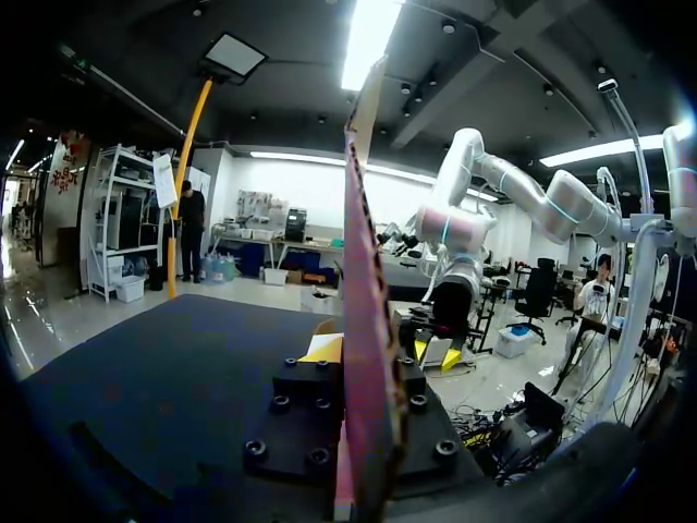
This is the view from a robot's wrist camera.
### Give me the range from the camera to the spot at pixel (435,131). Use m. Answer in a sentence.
The depth of the spot at pixel (435,131) is 3.852 m.

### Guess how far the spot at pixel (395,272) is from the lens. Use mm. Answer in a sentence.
The estimated depth of the spot at pixel (395,272) from the camera is 1773 mm.

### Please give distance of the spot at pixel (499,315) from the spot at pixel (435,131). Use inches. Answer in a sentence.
Measured point to point, the spot at pixel (499,315) and the spot at pixel (435,131) are 145.1 in apart.

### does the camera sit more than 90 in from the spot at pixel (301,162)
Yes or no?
yes

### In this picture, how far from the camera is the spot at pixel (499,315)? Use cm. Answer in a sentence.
The depth of the spot at pixel (499,315) is 338.3 cm.

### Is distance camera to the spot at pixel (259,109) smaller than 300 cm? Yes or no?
no

